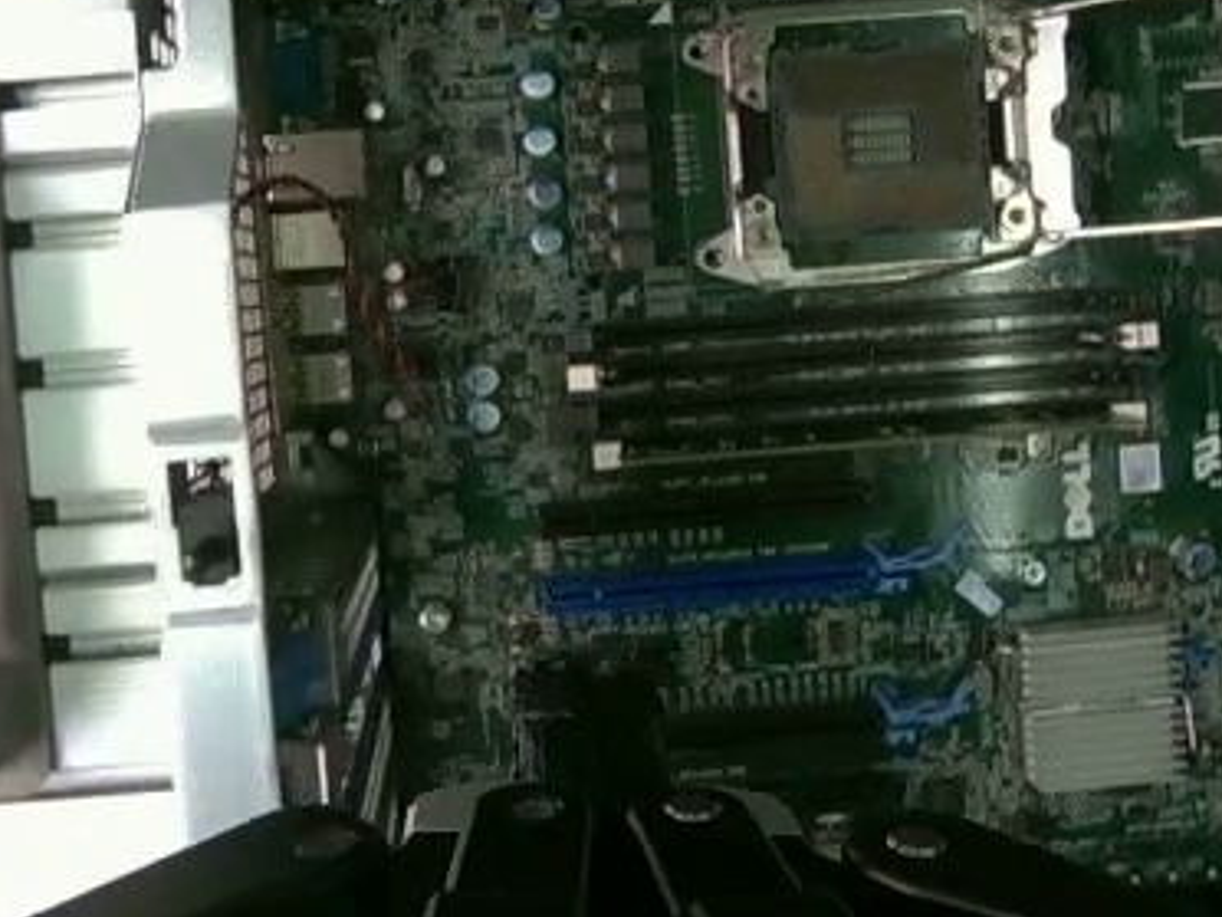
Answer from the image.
To fit around the finned silver heatsink, the fingers should spread 43 millimeters.
Along the camera's viewing axis, the finned silver heatsink is 349 millimeters out.
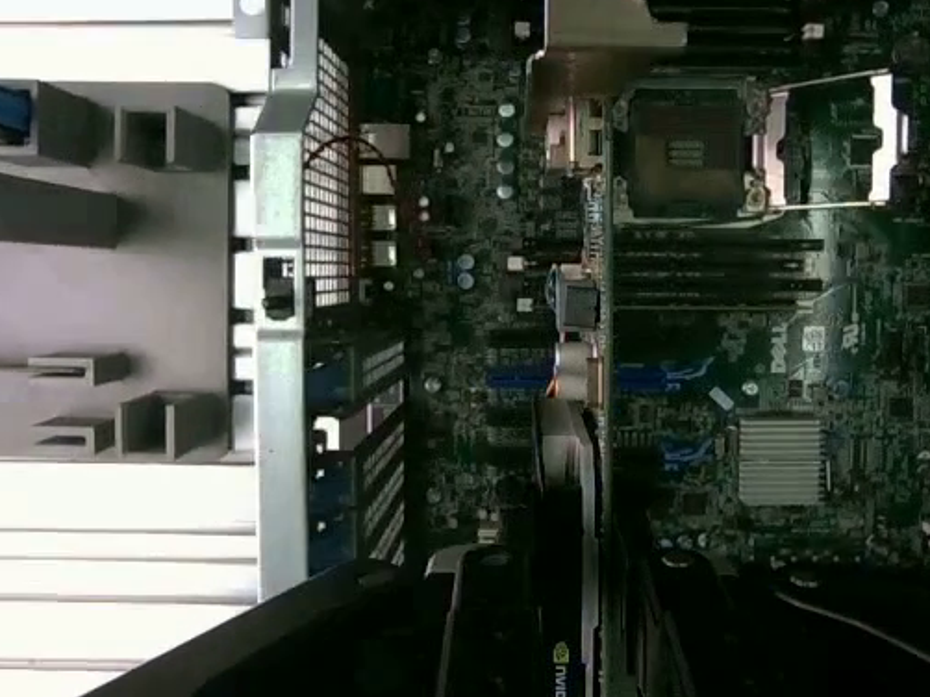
Along the camera's viewing axis, the finned silver heatsink located at [780, 445] is 374 millimeters out.
